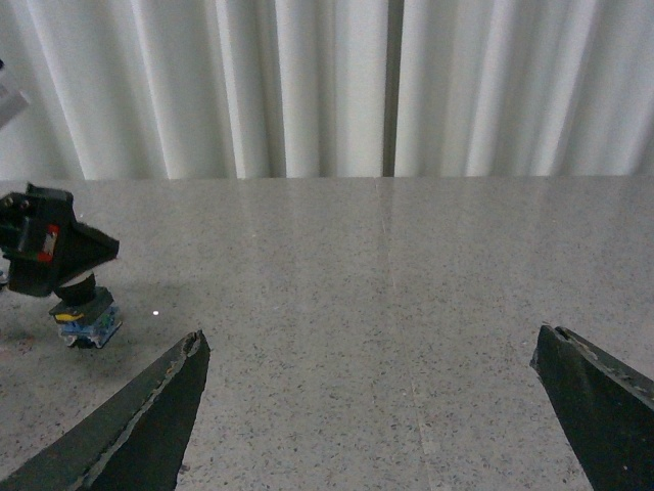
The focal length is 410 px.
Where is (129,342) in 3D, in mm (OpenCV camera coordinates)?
(-161, 74, 328)

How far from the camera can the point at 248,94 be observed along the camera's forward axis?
615 mm

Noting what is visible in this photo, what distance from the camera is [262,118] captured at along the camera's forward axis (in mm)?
644

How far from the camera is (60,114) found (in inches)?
24.89

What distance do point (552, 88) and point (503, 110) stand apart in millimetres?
78

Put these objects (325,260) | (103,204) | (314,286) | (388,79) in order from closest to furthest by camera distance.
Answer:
(314,286) < (325,260) < (103,204) < (388,79)

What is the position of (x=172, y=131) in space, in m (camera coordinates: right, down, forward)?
(-0.241, -0.185, 0.629)

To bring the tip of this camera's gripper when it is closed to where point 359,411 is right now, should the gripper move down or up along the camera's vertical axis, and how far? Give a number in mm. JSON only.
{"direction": "down", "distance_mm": 84}

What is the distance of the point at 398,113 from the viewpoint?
637 mm

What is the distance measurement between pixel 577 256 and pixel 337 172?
38.3 cm

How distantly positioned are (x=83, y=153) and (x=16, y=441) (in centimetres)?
50.8

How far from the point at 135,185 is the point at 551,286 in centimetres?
58.6

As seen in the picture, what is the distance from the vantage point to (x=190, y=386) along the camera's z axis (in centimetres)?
8.9

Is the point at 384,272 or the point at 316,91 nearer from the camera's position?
the point at 384,272

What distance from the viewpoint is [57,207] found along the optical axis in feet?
0.851

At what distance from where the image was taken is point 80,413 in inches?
10.57

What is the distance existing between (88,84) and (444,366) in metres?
0.628

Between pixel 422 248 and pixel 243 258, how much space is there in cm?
19.7

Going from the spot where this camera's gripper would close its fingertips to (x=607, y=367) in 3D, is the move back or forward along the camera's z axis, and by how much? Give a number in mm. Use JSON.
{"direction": "back", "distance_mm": 19}

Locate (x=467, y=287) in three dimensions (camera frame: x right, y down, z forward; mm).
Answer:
(134, 36, 389)

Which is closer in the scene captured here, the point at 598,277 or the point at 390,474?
the point at 390,474

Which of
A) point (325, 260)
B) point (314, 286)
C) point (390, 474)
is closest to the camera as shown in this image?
point (390, 474)

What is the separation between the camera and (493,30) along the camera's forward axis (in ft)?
1.856

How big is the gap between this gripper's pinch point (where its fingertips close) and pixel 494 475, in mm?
190

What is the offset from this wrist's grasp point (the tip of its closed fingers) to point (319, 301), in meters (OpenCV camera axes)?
(-0.015, 0.024, 0.273)

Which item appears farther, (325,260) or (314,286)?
(325,260)

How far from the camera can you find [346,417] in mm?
265
